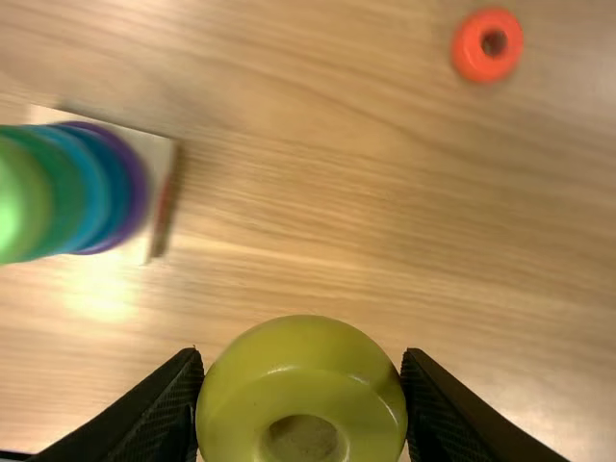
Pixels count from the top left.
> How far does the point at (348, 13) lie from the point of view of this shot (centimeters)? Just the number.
24.1
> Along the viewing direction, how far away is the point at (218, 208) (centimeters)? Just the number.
25.7
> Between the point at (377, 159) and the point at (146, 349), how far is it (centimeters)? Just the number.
21.5
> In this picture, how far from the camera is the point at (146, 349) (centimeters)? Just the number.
27.2
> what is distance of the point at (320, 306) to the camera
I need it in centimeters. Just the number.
27.4
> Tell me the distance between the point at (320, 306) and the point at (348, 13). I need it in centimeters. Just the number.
20.0
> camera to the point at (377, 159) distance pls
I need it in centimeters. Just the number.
25.8
